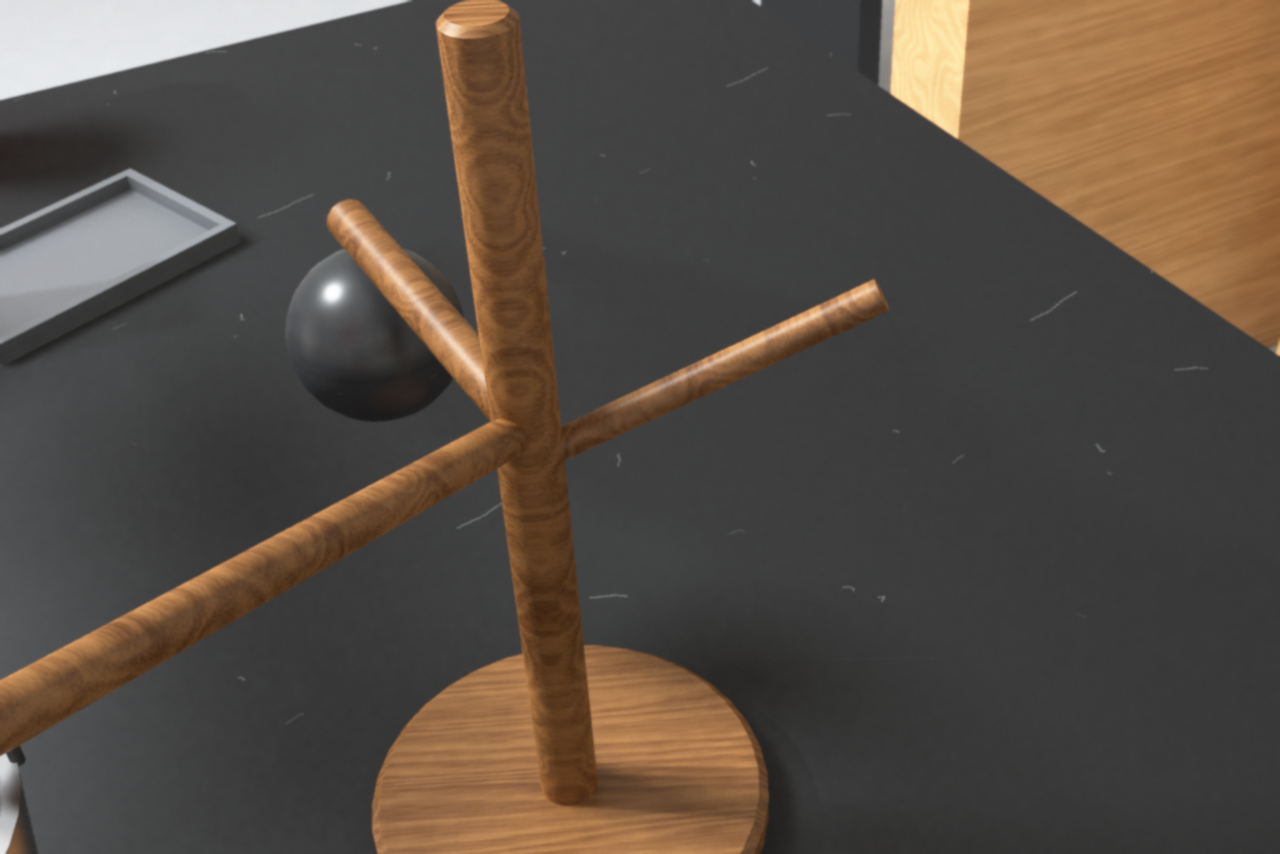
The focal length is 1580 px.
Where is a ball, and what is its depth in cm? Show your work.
Pixel: (362, 343)
Endpoints: (298, 287), (406, 415)
Size in pixels = √((406 − 298)² + (415 − 287)²) = 167 px
Physical size ≈ 5.2 cm
Distance from the camera = focal length × physical size / size in pixels = 1580 × 5.2 / 167 = 49.2 cm
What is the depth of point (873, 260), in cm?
77.9
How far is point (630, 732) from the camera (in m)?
0.531
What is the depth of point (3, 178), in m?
0.892
